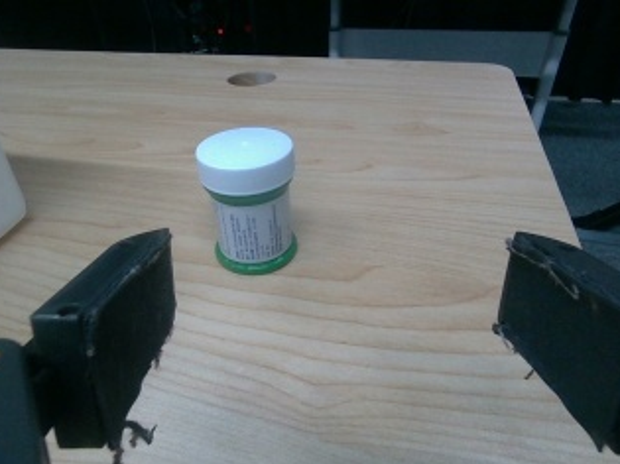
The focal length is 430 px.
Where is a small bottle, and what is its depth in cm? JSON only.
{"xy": [245, 154], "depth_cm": 16.7}
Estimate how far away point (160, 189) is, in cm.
25.4
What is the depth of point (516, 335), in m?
0.092
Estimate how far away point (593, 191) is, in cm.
130.2
